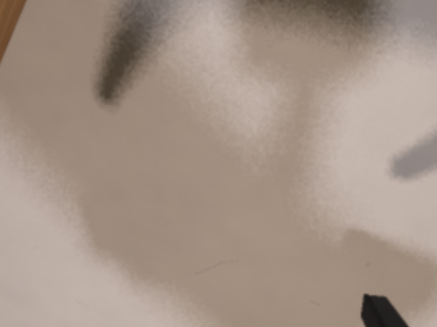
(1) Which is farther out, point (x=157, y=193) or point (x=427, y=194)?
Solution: point (x=157, y=193)
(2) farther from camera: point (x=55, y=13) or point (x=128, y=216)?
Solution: point (x=128, y=216)
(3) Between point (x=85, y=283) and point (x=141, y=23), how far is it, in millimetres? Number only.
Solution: 137
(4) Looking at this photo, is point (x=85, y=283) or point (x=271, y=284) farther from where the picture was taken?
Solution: point (x=85, y=283)
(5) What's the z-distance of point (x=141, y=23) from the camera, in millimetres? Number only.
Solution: 185
